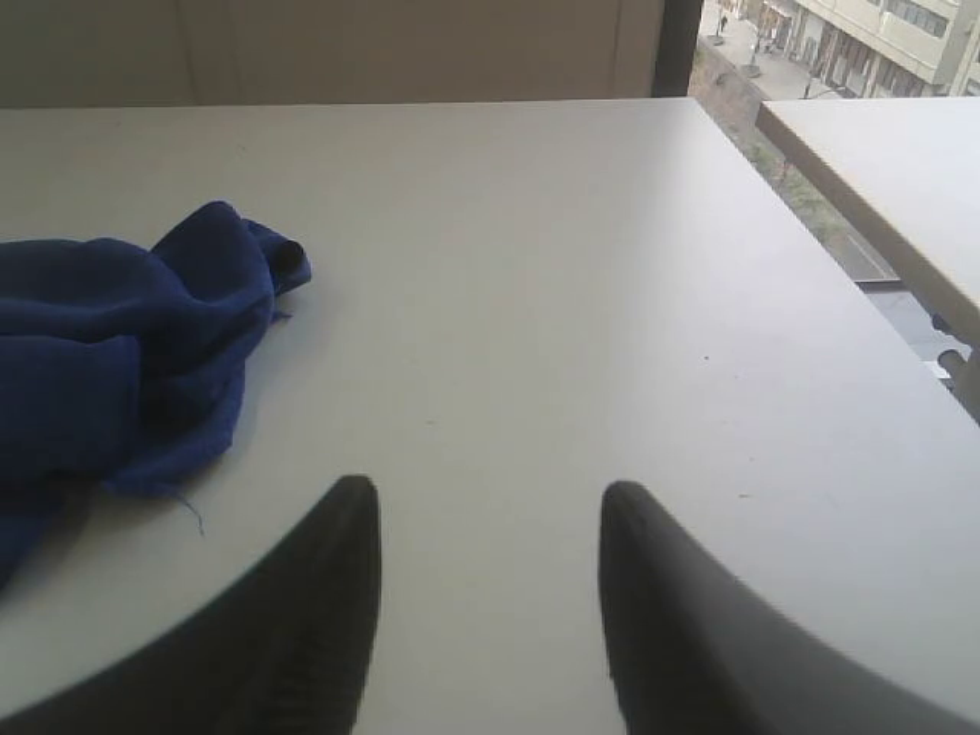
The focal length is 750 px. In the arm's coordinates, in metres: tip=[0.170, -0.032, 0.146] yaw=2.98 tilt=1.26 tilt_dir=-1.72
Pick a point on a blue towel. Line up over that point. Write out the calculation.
Blue towel: pixel (127, 340)
Spot straight below the gripper: below the image
Error right in the image ≈ -0.150 m
Error up in the image ≈ 0.172 m
Image right, in the arm's axes = (cos(yaw), sin(yaw)) = (cos(2.98), sin(2.98)) = (-0.987, 0.161)
Image up, in the arm's axes = (-sin(yaw), cos(yaw)) = (-0.161, -0.987)
Move = error right × image right + error up × image up = -0.150 × (-0.987, 0.161) + 0.172 × (-0.161, -0.987) = (0.120, -0.194) m
New position = tip + move = (0.170, -0.032) + (0.120, -0.194) = (0.290, -0.226) m
Distance to move = √(0.120² + (-0.194)²) = 0.228 m
Already lined up (within 0.02 m)? 0.228 ≥ 0.02, so no
